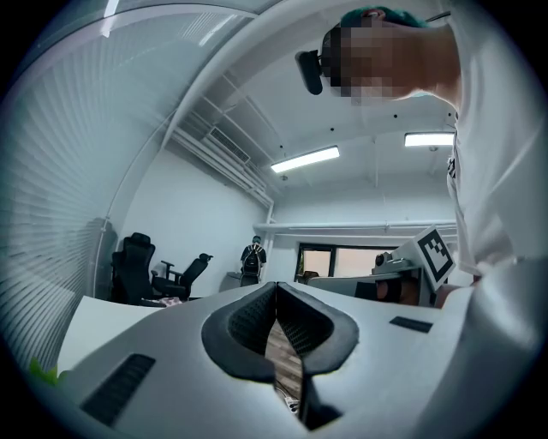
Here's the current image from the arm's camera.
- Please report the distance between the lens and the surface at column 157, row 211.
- 67.9in
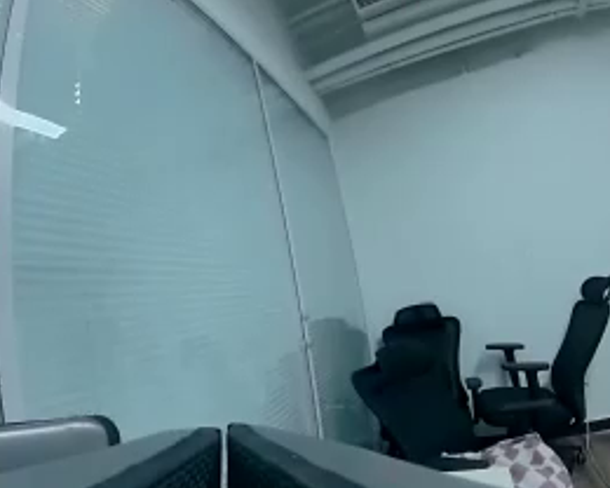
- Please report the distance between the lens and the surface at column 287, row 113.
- 73.0in
